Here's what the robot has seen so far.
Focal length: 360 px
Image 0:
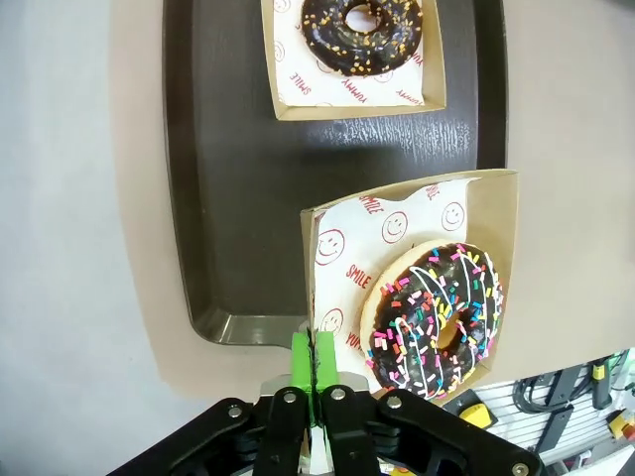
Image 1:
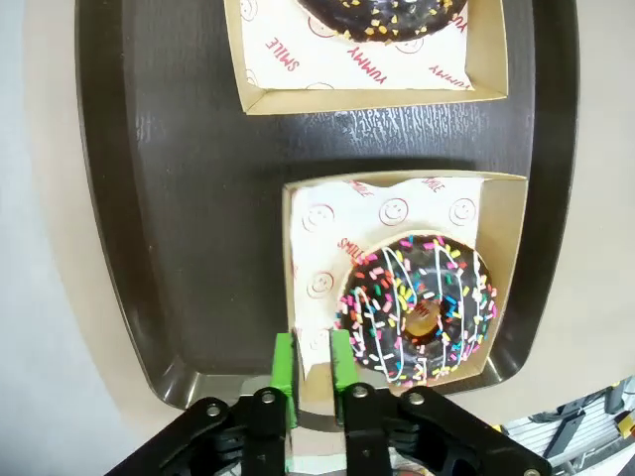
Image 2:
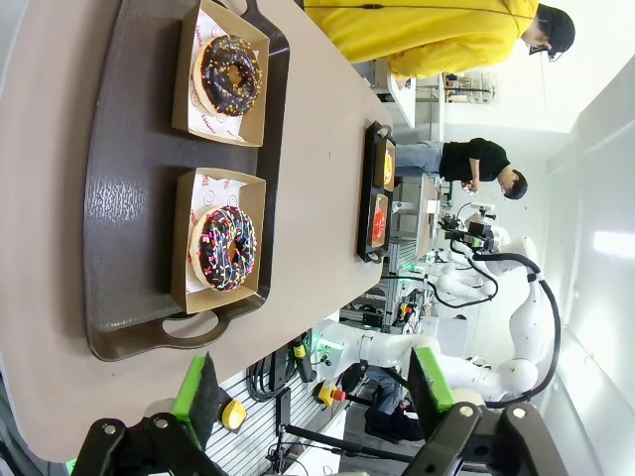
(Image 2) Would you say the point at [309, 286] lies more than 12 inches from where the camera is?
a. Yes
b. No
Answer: a.
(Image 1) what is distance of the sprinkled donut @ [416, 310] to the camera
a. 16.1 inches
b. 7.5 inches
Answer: b.
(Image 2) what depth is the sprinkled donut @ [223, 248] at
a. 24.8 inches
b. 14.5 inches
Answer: b.
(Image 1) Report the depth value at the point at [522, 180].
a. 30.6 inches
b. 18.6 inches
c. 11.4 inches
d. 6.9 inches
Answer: d.
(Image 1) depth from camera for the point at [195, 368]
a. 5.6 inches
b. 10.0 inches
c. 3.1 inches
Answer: b.
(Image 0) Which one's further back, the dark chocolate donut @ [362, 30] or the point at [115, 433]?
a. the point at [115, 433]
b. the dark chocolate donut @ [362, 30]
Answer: a.
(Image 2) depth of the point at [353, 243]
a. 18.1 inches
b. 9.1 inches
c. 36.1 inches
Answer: c.
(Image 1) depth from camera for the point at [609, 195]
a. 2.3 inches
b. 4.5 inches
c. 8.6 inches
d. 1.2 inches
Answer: c.
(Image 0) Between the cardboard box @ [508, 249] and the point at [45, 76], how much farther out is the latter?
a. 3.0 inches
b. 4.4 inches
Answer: a.
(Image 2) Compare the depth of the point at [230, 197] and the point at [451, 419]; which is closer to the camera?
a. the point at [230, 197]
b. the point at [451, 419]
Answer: b.
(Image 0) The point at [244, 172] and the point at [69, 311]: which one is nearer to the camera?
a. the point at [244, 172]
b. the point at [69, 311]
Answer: a.
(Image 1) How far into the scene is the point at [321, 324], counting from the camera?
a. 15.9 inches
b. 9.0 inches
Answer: b.
